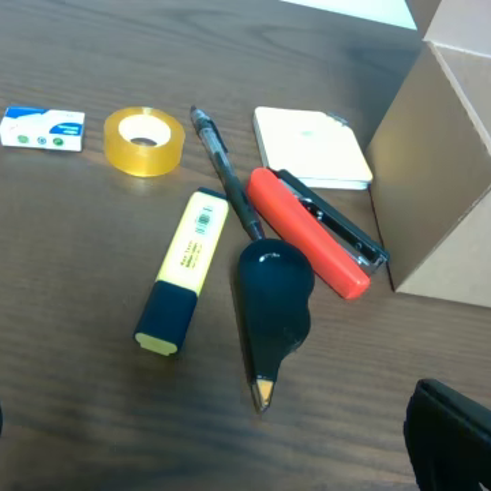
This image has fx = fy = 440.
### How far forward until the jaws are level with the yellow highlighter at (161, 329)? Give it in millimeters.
106 mm

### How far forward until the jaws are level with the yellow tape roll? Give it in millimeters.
244 mm

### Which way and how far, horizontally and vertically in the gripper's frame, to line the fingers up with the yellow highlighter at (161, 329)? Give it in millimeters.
18 mm to the left, 60 mm down

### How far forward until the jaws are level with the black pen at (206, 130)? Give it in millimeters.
267 mm

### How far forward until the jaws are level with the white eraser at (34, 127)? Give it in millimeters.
227 mm

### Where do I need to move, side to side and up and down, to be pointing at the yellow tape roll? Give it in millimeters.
39 mm to the left, 8 mm up

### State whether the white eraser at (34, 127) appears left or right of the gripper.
Left

